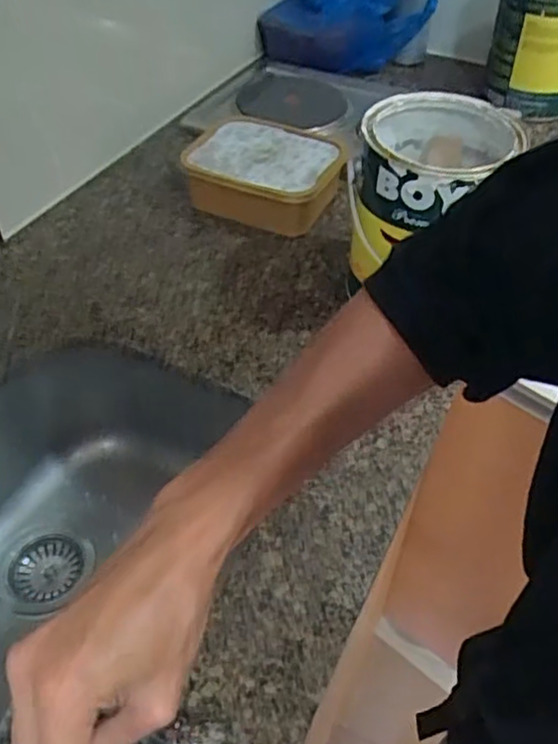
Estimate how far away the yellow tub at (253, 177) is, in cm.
89.9
